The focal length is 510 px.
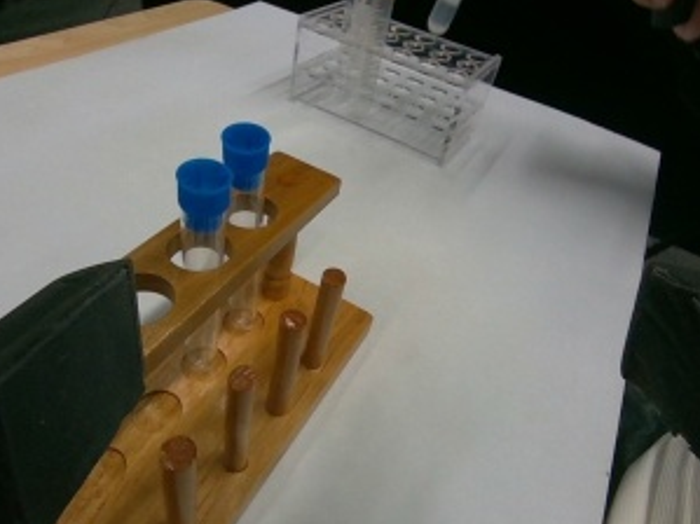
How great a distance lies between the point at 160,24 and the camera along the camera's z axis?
0.585m

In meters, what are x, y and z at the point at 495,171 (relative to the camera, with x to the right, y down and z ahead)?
(0.121, -0.076, 0.429)

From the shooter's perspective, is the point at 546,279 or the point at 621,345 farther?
the point at 546,279

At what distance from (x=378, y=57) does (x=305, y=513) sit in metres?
0.340

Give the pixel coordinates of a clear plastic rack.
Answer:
(401, 61)

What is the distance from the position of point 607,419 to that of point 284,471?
166 mm

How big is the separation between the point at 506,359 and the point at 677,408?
0.206 m

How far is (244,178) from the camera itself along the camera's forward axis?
171mm

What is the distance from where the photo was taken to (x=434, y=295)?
306mm

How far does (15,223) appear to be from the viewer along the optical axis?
28.7 centimetres

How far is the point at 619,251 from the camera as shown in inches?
14.78

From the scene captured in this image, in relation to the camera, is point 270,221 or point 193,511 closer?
point 193,511

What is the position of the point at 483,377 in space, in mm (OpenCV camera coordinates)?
(69, 60, 267)

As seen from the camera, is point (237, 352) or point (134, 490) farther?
point (237, 352)

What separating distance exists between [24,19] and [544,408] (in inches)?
92.35

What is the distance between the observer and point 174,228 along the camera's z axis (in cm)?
18.3

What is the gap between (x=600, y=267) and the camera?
0.357 metres

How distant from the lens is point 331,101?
0.465 metres
